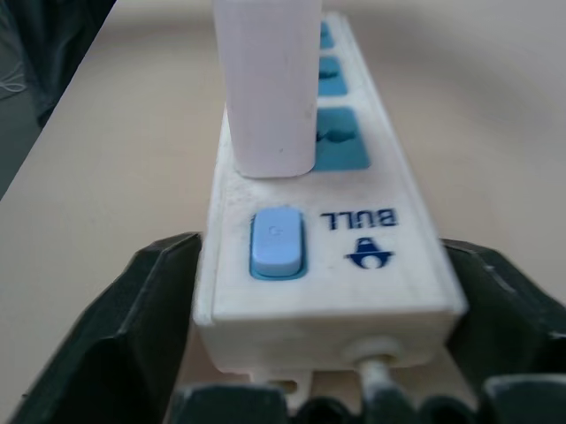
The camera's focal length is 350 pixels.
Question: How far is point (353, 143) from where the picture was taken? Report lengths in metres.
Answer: about 0.104 metres

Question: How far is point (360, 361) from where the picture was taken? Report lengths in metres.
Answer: about 0.078 metres

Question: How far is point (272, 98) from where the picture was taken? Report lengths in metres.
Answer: about 0.078 metres

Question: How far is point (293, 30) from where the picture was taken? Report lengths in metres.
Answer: about 0.069 metres

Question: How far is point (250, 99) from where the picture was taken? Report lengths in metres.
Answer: about 0.078 metres

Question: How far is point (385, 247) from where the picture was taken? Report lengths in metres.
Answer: about 0.078 metres

